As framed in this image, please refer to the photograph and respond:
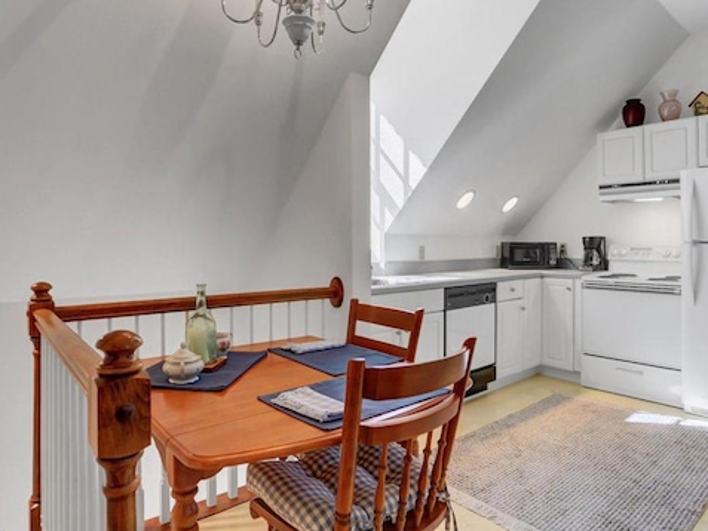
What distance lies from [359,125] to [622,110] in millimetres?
2828

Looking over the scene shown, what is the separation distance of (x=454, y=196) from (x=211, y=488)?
2720 millimetres

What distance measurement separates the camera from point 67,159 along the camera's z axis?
2.20 meters

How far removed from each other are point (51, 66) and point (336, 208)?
140 cm

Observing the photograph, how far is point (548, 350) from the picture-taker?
4.13 m

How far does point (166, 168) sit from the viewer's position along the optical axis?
2.47 m

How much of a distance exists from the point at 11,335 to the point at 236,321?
1166mm

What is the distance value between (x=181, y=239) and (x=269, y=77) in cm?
101

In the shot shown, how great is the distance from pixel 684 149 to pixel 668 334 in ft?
4.63

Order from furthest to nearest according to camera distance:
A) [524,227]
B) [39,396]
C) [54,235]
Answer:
[524,227], [54,235], [39,396]

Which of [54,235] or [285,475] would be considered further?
[54,235]

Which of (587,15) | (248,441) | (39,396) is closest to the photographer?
(248,441)

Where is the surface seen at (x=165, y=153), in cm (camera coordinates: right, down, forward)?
(-93, -56, 241)

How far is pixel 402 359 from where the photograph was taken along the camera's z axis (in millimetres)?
1887

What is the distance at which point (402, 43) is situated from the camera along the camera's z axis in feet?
10.9

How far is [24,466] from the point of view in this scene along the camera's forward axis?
253 cm

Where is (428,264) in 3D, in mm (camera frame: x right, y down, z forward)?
(650, -10, 4151)

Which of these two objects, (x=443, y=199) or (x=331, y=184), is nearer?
(x=331, y=184)

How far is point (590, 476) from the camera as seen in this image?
2.47 metres

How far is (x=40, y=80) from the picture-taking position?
6.44 ft

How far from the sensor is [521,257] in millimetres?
4670

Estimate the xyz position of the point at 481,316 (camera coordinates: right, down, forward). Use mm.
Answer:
(960, 380, 3571)

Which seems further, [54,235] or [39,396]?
[54,235]
